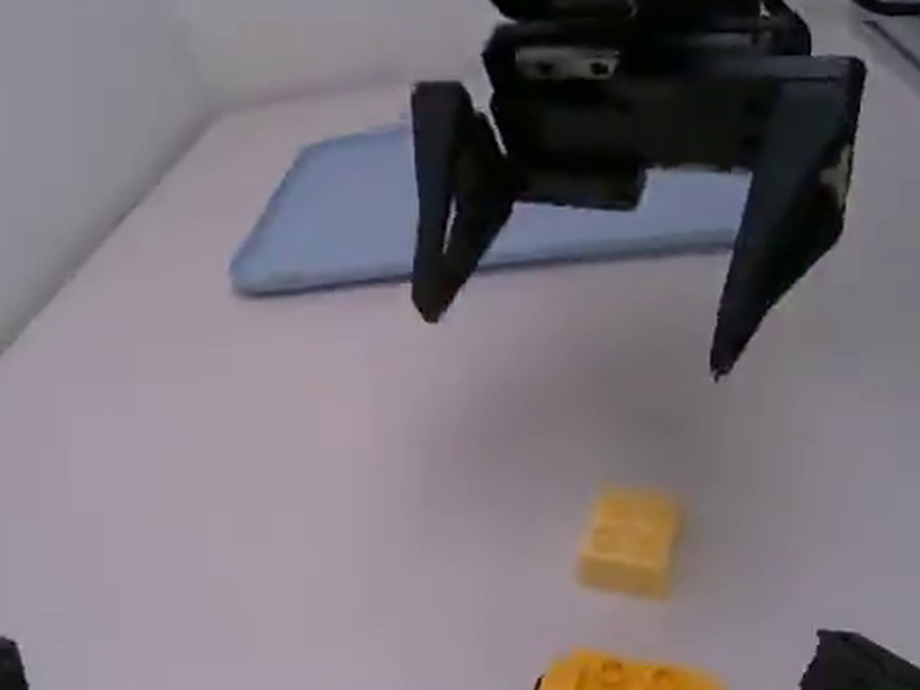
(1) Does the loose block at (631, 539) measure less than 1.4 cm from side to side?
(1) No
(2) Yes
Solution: 1
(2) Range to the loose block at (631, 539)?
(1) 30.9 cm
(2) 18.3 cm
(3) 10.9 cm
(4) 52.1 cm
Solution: 1
